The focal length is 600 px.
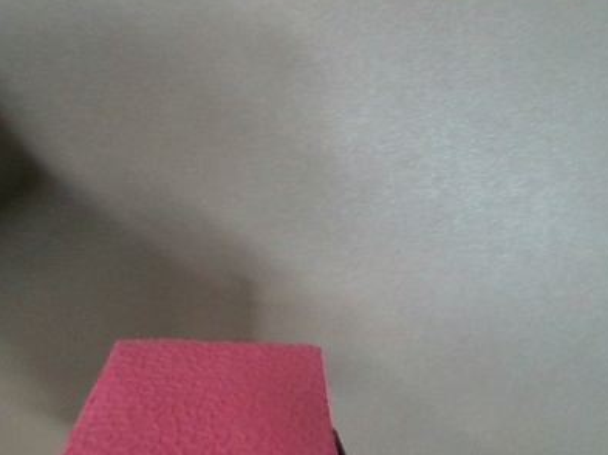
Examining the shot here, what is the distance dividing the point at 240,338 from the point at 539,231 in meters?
0.107

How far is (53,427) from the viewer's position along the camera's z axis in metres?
0.210

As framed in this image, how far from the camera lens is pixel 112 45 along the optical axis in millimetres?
184

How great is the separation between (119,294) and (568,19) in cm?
17.0

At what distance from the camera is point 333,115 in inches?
7.64

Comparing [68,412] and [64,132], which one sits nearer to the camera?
[64,132]

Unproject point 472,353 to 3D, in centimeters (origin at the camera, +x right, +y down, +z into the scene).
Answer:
(5.9, 4.4, 21.5)

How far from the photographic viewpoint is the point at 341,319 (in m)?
0.209

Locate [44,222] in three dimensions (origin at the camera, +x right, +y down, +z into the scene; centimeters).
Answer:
(-8.8, -0.2, 19.4)

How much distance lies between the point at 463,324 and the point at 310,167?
7.7 cm

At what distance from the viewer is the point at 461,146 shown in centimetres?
19.9

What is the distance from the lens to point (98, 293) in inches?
7.91

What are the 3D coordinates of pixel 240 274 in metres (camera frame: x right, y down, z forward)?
(-0.022, 0.016, 0.203)

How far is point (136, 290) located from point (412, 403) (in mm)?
106

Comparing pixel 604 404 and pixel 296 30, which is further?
pixel 604 404

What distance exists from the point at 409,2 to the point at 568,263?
102mm

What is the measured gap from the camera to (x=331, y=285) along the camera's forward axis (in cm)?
20.6

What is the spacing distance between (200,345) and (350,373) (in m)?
0.064

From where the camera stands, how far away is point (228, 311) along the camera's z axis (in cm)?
20.5

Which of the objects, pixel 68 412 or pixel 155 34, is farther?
pixel 68 412

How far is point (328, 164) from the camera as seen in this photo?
0.648 ft
